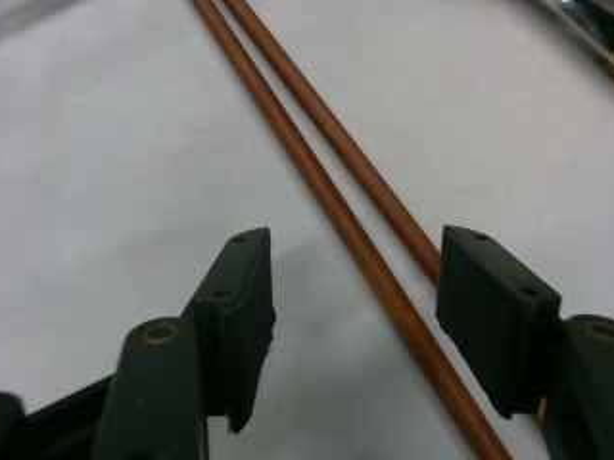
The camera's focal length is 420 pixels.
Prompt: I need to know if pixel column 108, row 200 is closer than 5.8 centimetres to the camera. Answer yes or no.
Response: no

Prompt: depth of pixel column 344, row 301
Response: about 12.3 centimetres

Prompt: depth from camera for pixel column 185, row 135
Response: about 12.7 centimetres

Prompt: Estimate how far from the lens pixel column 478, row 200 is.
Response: about 12.7 centimetres

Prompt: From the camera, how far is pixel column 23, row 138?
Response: about 12.6 centimetres

